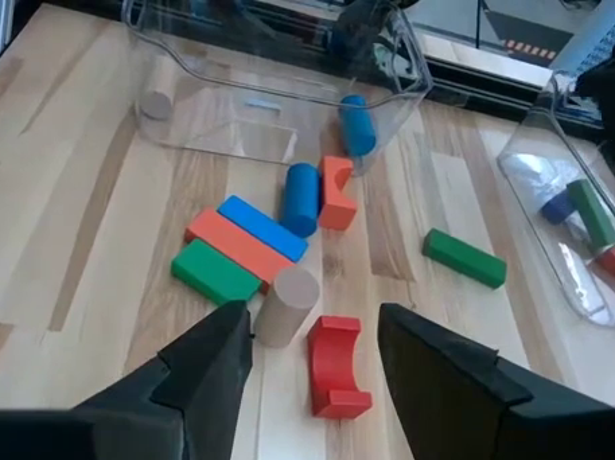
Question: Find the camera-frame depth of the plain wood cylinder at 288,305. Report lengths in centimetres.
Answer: 26.2

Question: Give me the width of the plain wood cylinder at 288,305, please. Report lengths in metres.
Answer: 0.028

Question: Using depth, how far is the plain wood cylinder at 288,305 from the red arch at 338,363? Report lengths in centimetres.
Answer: 6.9

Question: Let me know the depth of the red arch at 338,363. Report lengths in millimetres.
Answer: 300

